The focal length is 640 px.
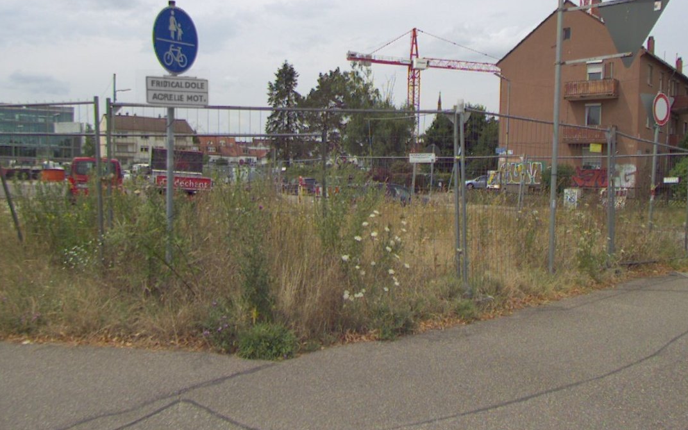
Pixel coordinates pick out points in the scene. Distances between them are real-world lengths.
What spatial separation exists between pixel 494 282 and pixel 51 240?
4.91m

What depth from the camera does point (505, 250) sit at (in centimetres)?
777

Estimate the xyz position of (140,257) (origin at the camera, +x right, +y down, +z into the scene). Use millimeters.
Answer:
(-1792, 360, 5574)

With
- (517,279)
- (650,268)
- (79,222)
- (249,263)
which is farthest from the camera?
(650,268)

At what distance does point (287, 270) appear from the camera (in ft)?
18.2

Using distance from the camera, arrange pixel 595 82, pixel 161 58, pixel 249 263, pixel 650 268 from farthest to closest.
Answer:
pixel 595 82
pixel 650 268
pixel 161 58
pixel 249 263

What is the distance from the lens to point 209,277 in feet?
18.9

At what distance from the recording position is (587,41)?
41996 millimetres

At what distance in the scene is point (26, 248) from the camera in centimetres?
644

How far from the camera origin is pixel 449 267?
6534 mm

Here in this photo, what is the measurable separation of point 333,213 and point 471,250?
2.26 metres

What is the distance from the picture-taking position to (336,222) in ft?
22.3

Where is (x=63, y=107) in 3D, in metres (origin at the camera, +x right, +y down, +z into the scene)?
(-2.71, -0.99, 6.02)

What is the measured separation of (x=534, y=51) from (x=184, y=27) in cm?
4190

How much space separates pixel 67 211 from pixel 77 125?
2.85 ft

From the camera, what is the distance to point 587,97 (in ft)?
138

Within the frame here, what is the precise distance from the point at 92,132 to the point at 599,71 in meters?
46.3

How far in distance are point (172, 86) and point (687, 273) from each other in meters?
7.54

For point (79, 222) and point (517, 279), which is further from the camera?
point (517, 279)

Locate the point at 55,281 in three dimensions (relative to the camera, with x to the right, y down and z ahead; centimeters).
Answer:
(-257, 57, 564)

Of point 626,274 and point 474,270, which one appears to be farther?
point 626,274

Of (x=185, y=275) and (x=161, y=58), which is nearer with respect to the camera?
(x=185, y=275)

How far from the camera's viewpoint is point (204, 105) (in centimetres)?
605
